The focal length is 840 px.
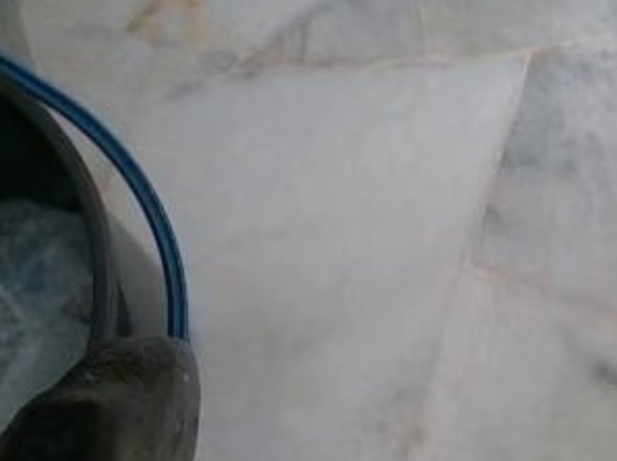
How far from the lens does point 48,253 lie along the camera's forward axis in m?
0.65

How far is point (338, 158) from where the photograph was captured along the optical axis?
2.323 ft

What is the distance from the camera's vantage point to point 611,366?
0.65 metres

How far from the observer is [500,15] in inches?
28.35

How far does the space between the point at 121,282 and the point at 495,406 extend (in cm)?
34.3

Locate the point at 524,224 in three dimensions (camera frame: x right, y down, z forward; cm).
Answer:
(17.6, -0.4, 68.0)

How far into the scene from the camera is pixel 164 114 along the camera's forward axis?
2.406ft

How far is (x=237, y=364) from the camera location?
2.214 feet

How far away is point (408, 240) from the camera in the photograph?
68.6 centimetres

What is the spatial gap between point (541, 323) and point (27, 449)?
633mm

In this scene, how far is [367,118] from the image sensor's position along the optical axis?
71.3 cm

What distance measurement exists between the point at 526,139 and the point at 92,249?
41.1 centimetres

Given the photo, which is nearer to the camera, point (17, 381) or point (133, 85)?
point (17, 381)

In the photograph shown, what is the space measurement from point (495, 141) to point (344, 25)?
16.4 centimetres

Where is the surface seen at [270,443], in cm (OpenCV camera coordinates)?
(-3.1, 17.1, 65.9)

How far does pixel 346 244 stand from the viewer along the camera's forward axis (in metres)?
0.69

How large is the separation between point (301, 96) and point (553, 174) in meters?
0.22

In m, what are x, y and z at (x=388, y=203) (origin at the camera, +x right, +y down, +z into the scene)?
(0.065, -0.021, 0.695)

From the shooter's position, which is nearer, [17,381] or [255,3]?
[17,381]
